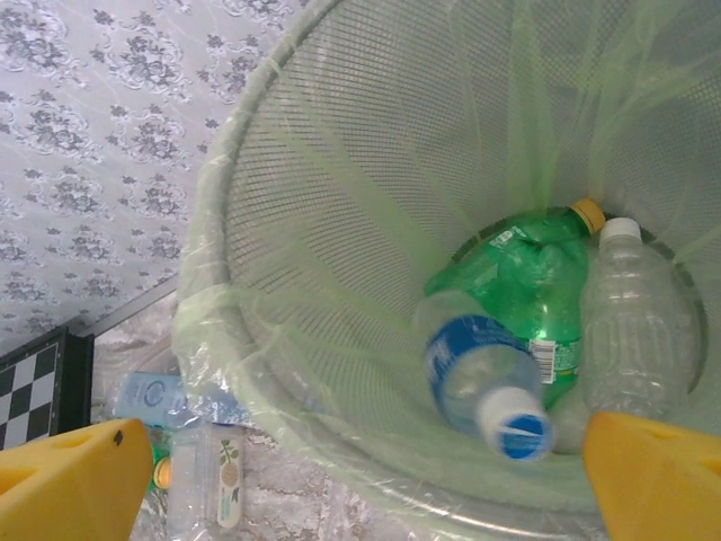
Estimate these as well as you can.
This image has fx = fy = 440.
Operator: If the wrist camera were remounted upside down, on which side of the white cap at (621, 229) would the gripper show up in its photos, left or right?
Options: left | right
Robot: right
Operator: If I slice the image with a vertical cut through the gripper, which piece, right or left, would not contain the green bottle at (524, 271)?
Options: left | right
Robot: left
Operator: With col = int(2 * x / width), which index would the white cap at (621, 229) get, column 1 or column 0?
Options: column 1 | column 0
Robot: column 1
